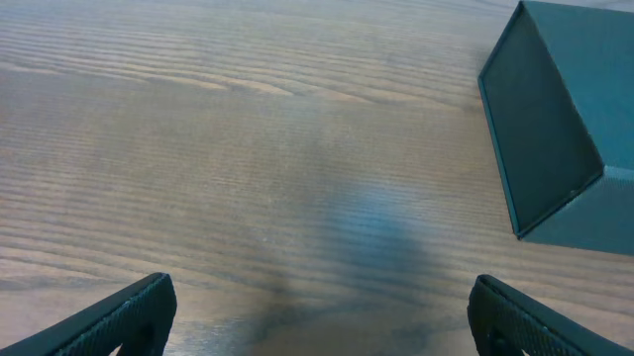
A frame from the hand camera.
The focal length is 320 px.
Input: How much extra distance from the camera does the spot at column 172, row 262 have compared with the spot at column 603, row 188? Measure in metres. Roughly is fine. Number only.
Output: 0.03
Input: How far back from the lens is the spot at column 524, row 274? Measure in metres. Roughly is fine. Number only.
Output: 0.21
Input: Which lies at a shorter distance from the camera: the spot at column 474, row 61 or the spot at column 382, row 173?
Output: spot at column 382, row 173
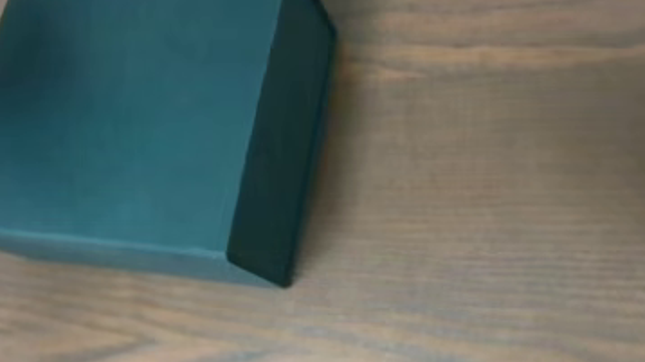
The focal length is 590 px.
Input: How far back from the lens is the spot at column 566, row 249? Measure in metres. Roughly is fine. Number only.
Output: 0.31
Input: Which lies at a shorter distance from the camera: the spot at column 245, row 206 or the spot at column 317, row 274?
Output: spot at column 245, row 206
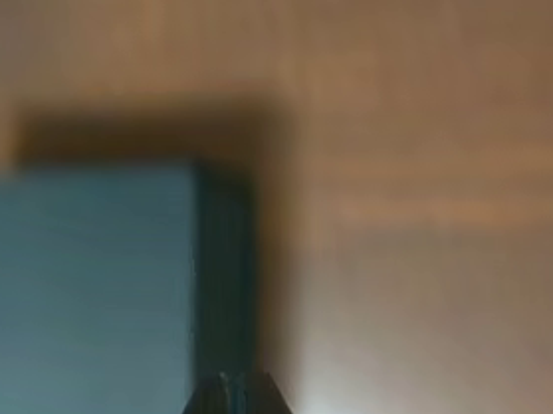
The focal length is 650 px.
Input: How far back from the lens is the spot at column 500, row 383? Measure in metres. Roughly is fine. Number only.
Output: 0.35
